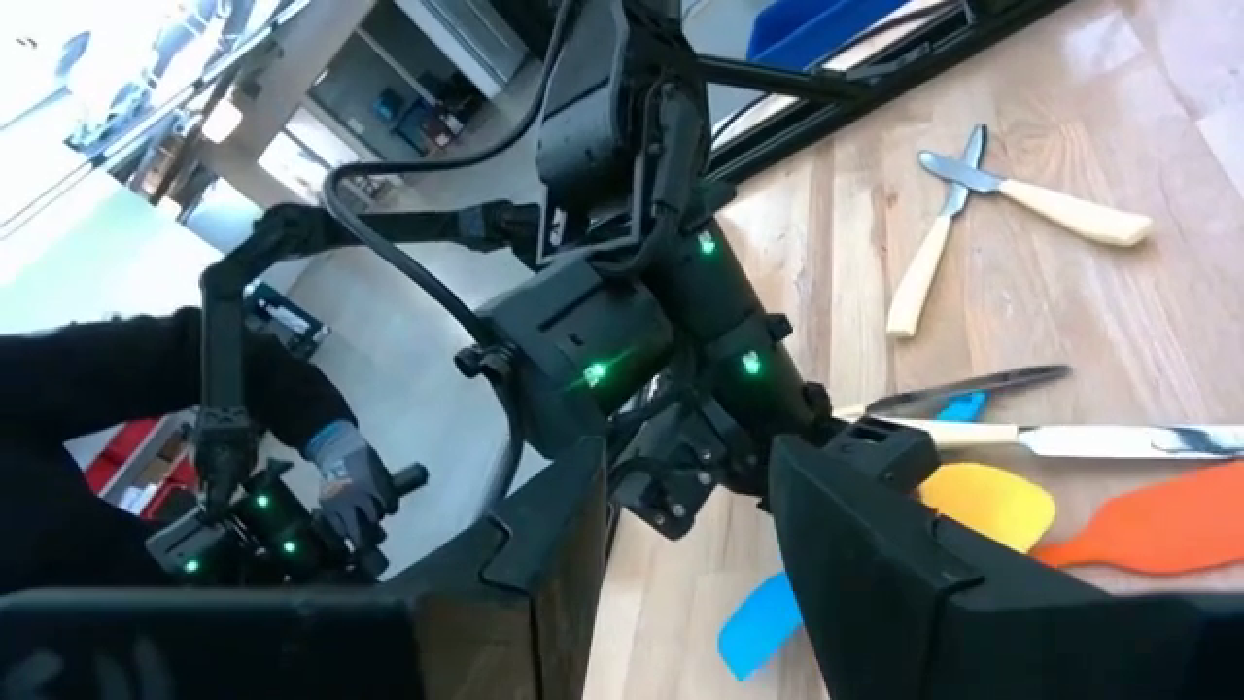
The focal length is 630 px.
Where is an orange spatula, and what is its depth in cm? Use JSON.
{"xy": [1163, 527], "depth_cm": 27.3}
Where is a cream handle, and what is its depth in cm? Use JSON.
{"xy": [1112, 226], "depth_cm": 37.0}
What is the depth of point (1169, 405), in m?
0.304
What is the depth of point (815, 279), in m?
0.549
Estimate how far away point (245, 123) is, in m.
5.147
